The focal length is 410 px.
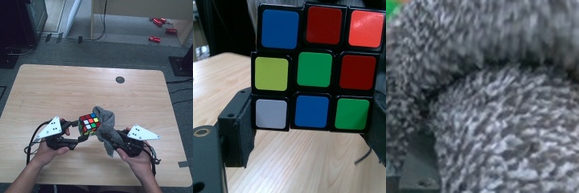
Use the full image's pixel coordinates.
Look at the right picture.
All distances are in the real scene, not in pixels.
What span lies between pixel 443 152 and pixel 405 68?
23mm

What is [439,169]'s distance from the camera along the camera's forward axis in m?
0.08

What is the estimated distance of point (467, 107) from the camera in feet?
0.27

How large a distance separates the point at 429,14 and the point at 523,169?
40 millimetres

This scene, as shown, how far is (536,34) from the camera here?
0.08 metres

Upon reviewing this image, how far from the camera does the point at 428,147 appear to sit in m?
0.09

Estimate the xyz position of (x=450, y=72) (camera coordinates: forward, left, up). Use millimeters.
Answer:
(88, 7, 5)

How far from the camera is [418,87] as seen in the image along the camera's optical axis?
0.09 m

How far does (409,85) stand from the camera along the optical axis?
0.09 meters

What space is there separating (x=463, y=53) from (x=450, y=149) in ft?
0.07

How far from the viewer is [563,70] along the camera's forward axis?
8.5 centimetres

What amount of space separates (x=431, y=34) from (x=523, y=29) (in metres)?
0.02

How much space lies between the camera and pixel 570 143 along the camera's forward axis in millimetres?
77

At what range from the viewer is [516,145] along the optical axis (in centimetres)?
7.4

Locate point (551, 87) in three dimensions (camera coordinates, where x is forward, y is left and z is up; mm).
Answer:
(82, -14, 2)

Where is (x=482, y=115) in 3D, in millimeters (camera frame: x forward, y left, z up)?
(80, 0, -4)
